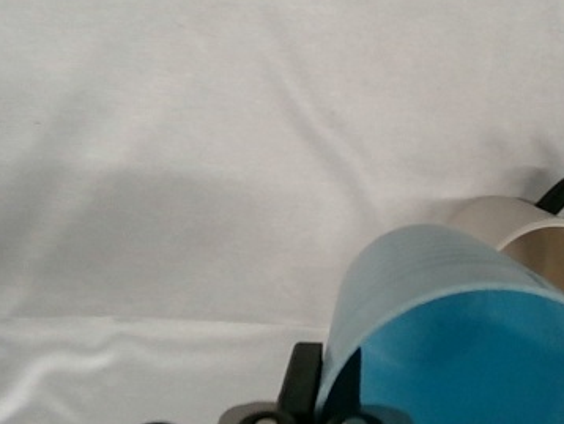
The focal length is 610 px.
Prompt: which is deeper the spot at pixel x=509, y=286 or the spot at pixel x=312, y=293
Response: Probably the spot at pixel x=312, y=293.

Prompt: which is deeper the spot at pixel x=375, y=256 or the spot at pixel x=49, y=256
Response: Probably the spot at pixel x=49, y=256.

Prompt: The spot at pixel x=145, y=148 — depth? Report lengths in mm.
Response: The spot at pixel x=145, y=148 sits about 383 mm away.

